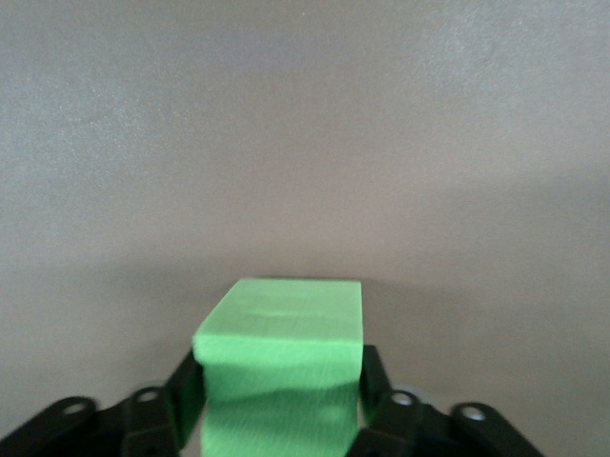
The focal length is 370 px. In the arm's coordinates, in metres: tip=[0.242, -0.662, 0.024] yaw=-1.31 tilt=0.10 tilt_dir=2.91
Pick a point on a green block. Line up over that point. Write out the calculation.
Green block: at (278, 347)
Where the gripper would land: (284, 372)
Offset right in the image ~ 0.002 m
Offset up in the image ~ 0.031 m
Image right, in the arm's axes = (cos(yaw), sin(yaw)) = (cos(-1.31), sin(-1.31)) = (0.258, -0.966)
Image up, in the arm's axes = (-sin(yaw), cos(yaw)) = (0.966, 0.258)
Move = offset right * image right + offset up * image up = 0.002 * (0.258, -0.966) + 0.031 * (0.966, 0.258) = (0.030, 0.006) m
Target = tip + move = (0.242, -0.662) + (0.030, 0.006) = (0.272, -0.656) m
Distance to move = sqrt(0.030**2 + 0.006**2) = 0.031 m
Lined up before moving (within 0.02 m)? 0.031 >= 0.02, so no
